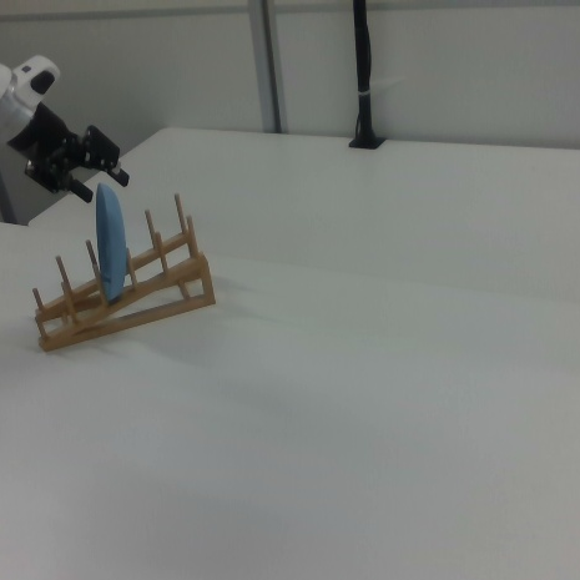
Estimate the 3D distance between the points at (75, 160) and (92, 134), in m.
0.050
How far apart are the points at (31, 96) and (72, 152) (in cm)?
10.3
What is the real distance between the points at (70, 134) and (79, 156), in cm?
3.5
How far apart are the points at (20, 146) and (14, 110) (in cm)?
6.0
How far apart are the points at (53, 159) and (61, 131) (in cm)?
5.5
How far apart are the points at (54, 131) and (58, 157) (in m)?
0.055
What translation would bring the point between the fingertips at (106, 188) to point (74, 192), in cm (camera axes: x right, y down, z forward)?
-4.9, 0.6, -0.3
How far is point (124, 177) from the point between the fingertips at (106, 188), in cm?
5.0
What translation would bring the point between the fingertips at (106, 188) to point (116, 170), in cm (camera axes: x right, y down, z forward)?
2.4, -2.0, -4.9
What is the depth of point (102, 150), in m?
1.073
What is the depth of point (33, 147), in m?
1.044
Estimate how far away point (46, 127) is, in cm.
104.0
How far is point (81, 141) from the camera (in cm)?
107.2
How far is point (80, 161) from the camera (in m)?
1.090
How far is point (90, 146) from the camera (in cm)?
106.8
